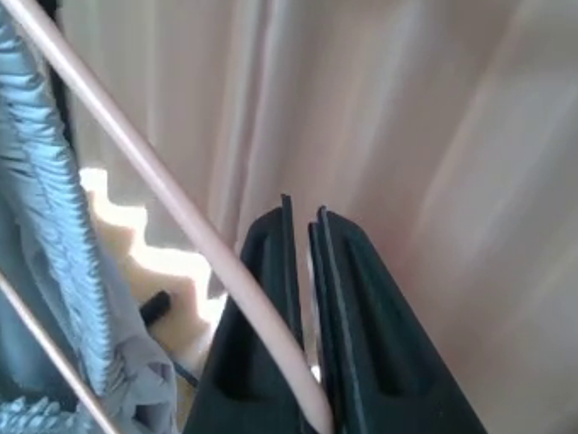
Checking: how far is the point at [311, 79] from my camera right now (inches)? Answer: 28.9
Length of the straight line joining the point at [164, 51] and the point at [531, 416] (inches)? Answer: 32.4
Estimate depth: the point at [164, 51]. I need it in inches. Answer: 33.7
Depth to the point at [306, 137], please. I need it in inches. Answer: 31.6
Estimate the distance from the camera to the point at [449, 196]. I need it in inches. Answer: 28.5
Quick one: depth of the point at [317, 68] (inches)? Answer: 28.3
